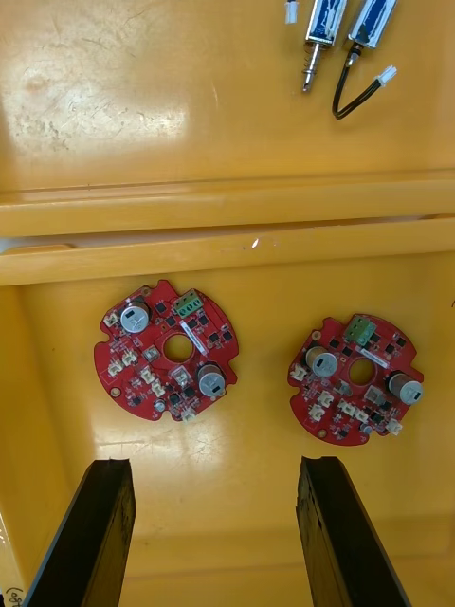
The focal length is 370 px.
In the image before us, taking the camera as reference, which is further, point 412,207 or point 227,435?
point 227,435

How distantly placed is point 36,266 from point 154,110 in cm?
11.0

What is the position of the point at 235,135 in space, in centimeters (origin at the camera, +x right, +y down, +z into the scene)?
(1.0, -9.1, 21.3)

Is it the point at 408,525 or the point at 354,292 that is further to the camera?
the point at 408,525

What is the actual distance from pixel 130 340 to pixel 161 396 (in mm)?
44

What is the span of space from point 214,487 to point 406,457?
146 millimetres

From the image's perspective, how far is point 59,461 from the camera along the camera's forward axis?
0.269 meters

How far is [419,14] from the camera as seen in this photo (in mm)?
197

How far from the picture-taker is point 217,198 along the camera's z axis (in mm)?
161

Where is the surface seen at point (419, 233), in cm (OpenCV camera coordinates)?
(9.0, -2.7, 16.5)

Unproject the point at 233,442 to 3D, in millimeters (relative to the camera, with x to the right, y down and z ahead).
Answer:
(11, 108, 271)

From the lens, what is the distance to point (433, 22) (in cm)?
19.8

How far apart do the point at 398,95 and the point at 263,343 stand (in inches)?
6.56

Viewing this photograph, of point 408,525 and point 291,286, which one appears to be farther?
point 408,525

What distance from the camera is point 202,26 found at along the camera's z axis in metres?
0.197

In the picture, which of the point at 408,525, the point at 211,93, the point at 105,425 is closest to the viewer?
the point at 211,93

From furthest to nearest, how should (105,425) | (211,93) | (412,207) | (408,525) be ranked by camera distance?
1. (408,525)
2. (105,425)
3. (211,93)
4. (412,207)

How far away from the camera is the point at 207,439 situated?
27.0 cm

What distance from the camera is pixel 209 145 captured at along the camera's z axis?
21.5cm

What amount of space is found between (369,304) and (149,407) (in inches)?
6.30

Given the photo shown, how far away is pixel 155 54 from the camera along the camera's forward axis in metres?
0.201

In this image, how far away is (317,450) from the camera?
0.898 feet

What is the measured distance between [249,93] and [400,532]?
34.5 cm
